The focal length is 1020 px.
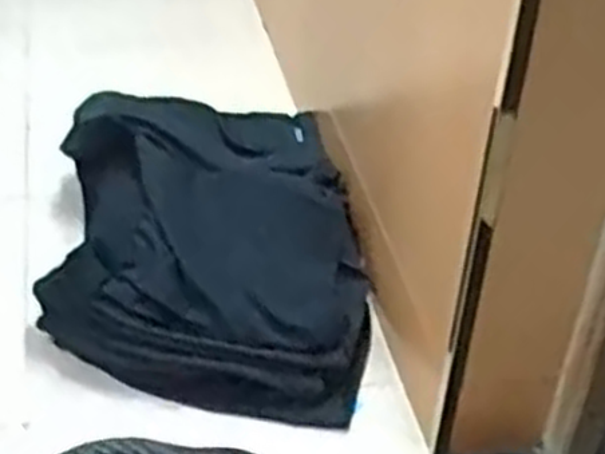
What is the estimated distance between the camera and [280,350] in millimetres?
1400

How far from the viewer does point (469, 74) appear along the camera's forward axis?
1372 millimetres

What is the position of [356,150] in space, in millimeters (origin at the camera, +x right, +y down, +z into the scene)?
(89, -125, 1683)

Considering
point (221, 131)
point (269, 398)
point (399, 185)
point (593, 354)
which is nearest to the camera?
point (593, 354)

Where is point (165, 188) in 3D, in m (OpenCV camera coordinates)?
(-0.209, -0.059, 1.555)

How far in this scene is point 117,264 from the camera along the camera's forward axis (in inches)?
54.31

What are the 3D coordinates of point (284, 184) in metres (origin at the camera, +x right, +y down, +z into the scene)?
(-0.028, -0.066, 1.585)

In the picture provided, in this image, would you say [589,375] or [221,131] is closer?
[589,375]

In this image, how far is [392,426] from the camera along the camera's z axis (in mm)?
1405

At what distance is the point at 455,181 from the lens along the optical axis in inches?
56.13

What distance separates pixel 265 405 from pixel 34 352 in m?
0.36

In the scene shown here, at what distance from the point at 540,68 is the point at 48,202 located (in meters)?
0.87

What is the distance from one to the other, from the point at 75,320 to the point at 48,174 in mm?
407

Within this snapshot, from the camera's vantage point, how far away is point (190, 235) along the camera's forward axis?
1483 mm

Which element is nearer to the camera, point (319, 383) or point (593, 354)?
point (593, 354)

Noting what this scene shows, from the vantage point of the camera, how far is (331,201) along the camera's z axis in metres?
1.56

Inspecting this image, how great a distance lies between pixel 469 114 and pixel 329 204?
0.887 feet

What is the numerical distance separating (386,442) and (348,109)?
2.146 feet

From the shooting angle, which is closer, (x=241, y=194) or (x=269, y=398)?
(x=269, y=398)

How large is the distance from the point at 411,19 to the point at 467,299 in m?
0.40

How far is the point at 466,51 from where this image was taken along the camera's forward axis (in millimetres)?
1340

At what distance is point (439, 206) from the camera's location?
1462mm

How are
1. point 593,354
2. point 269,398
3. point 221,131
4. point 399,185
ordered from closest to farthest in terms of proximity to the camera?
point 593,354, point 269,398, point 399,185, point 221,131
